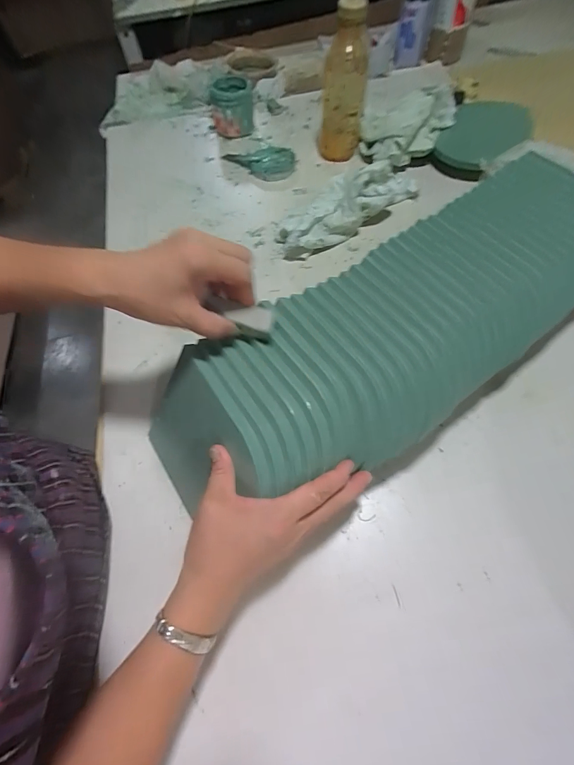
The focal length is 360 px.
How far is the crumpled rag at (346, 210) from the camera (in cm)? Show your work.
Edges: (284, 258), (411, 178)
Real size ≈ 23.2 cm
Size in the image = √((411 - 284)² + (258 - 178)²) = 150 px
Depth = focal length × real size / size in the image = 360 × 23.2 / 150 = 55.7 cm
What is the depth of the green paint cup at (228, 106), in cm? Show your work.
Edges: (231, 74), (231, 139)
Real size ≈ 12.1 cm
Size in the image = 139 - 74 = 65 px
Depth = focal length × real size / size in the image = 360 × 12.1 / 65 = 67.0 cm
